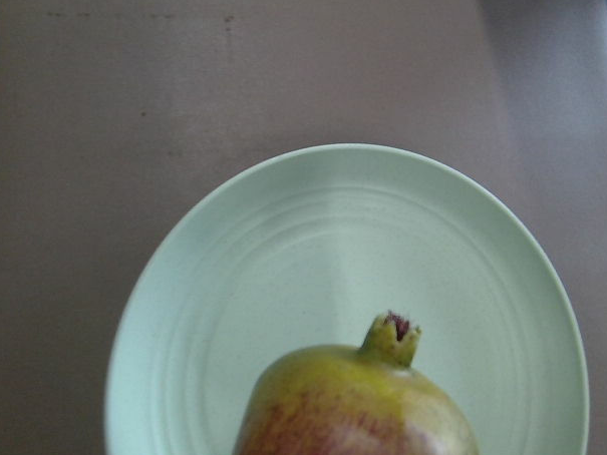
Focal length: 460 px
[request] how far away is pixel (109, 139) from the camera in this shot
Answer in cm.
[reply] Pixel (109, 139) sits about 23.3 cm away.
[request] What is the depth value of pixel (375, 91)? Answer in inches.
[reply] Roughly 10.8 in from the viewpoint.
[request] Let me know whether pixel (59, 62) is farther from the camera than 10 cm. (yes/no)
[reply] yes
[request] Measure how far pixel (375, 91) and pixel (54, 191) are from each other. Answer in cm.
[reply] Straight line: 18.2 cm.
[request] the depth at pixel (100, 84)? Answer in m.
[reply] It's about 0.238 m away.
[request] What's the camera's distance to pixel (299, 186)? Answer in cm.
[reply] About 23.2 cm from the camera.
